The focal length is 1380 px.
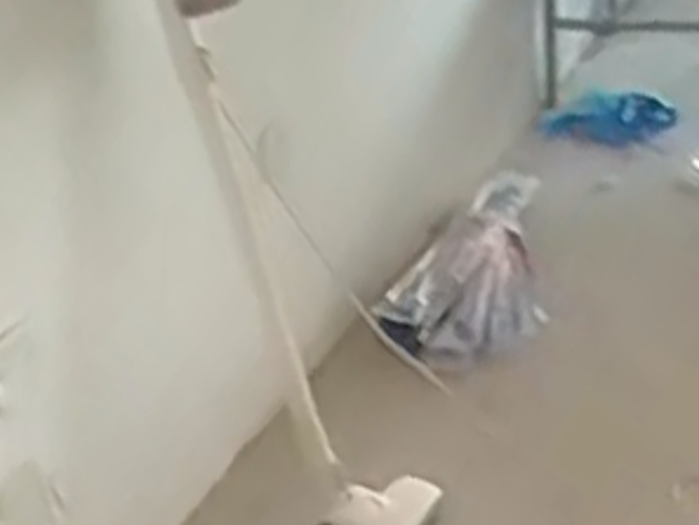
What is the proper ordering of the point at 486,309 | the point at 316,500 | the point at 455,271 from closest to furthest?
the point at 316,500
the point at 486,309
the point at 455,271

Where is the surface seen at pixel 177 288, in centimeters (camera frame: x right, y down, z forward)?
(-21.0, 3.2, 169.0)

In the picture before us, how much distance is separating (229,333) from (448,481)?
43.3 cm

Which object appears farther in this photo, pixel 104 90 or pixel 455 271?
pixel 455 271

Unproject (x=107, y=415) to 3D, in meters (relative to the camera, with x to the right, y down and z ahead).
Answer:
(-0.312, 0.197, 1.781)

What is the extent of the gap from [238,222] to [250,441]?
327 mm

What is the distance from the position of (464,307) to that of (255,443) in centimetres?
50.2

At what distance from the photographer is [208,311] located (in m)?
1.71

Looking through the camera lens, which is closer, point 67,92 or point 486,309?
point 67,92

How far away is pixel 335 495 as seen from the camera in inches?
69.52

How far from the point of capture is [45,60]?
1.66m

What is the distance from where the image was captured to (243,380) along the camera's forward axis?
69.35 inches

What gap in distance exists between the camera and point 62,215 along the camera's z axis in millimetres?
1635

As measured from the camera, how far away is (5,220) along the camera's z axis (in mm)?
1581

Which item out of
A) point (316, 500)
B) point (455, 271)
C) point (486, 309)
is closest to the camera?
point (316, 500)

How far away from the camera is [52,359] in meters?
1.74

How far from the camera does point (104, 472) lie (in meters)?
1.80

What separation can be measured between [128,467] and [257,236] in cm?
38.7

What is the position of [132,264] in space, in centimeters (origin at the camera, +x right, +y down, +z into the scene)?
(-26.3, 0.3, 167.0)

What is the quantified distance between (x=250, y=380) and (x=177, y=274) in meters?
0.18

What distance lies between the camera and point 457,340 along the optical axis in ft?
7.09

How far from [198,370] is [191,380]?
0.02m
